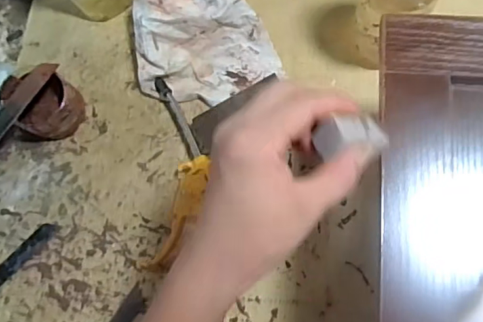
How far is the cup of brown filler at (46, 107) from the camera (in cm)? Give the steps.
Edges: (0, 101), (85, 101)
Physical size ≈ 8.6 cm
Size in the image = 85 - 0 = 85 px
Focal length ≈ 500 px
Distance from the camera = focal length × physical size / size in the image = 500 × 8.6 / 85 = 50.6 cm
